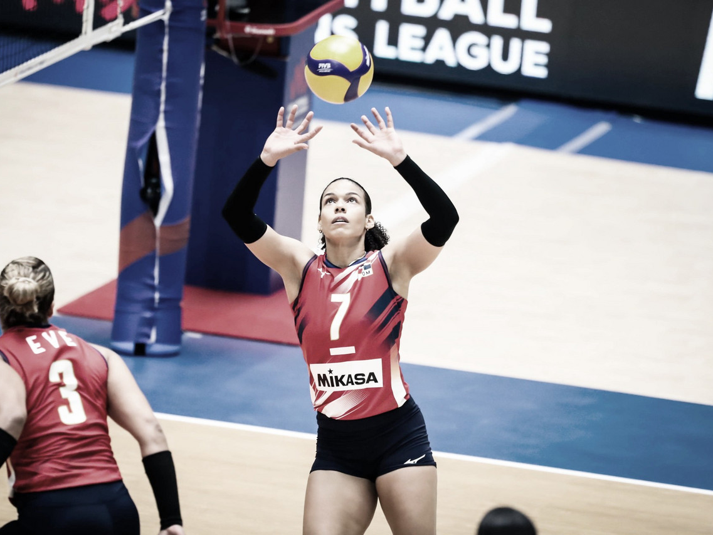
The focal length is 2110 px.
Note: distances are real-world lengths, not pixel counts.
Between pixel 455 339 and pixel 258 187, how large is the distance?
8853 millimetres

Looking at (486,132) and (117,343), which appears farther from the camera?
(486,132)

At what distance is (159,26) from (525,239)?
8.03 metres

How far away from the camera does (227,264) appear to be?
1837 cm

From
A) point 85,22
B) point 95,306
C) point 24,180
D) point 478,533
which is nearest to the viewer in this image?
point 478,533

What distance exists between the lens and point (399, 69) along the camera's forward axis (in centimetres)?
3266

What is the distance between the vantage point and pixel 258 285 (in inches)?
721

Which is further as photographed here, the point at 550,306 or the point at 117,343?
the point at 550,306

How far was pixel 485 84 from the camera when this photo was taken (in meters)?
32.5

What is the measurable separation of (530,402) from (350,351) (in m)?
6.75

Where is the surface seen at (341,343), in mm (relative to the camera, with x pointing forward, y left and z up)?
(8617, 62, -310)

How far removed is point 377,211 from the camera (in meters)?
23.5

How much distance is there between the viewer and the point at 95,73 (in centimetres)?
3257

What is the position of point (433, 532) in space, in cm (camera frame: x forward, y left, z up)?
(842, -31, -106)

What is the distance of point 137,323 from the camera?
15.6m

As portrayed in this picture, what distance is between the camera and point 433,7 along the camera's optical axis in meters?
31.6

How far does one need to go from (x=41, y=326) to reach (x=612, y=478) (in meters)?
6.31

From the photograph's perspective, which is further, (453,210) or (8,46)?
(8,46)

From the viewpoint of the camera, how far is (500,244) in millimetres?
21932

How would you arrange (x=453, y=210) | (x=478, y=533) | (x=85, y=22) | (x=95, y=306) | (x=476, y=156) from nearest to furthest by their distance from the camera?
(x=478, y=533), (x=453, y=210), (x=85, y=22), (x=95, y=306), (x=476, y=156)

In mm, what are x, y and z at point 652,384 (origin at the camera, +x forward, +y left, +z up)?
(16234, -2277, -897)

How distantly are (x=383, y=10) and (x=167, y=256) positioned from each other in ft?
55.4

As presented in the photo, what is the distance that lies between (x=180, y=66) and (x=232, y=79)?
248 centimetres
